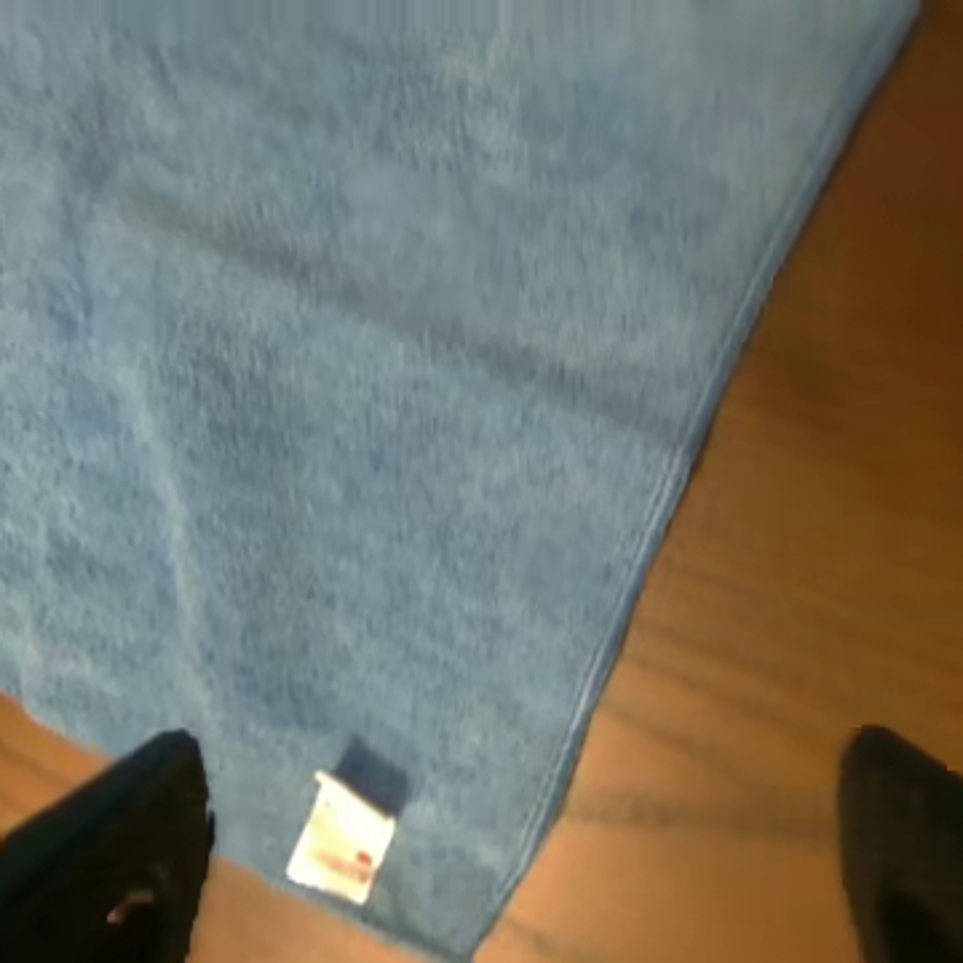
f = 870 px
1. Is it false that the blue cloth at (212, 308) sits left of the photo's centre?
No
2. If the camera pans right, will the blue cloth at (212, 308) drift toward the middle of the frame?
No
